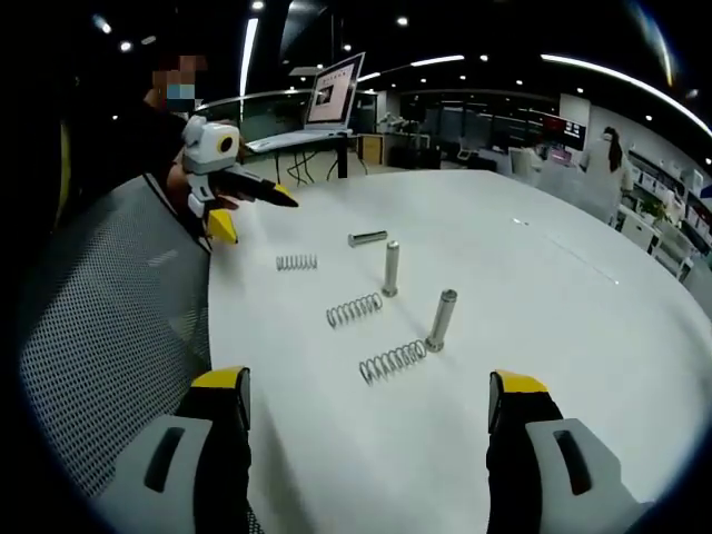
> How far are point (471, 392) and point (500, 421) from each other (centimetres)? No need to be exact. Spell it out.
nine centimetres
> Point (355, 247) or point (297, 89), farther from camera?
point (297, 89)
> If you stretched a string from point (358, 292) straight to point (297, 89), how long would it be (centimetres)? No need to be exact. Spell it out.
five hundred seventy-three centimetres
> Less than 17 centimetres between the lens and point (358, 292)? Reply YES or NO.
NO
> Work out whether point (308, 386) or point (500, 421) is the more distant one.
point (308, 386)
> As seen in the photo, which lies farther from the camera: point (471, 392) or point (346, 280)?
point (346, 280)
